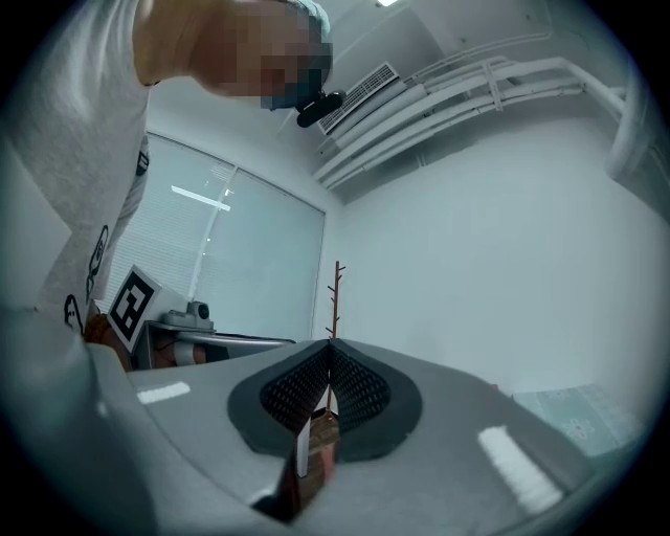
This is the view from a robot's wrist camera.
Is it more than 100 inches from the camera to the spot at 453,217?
No
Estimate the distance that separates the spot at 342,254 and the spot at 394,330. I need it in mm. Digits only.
1104
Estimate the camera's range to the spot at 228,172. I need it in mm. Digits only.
1214
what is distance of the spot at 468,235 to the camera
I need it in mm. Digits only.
1008
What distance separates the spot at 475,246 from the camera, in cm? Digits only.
95.2
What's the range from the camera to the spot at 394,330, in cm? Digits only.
129.1
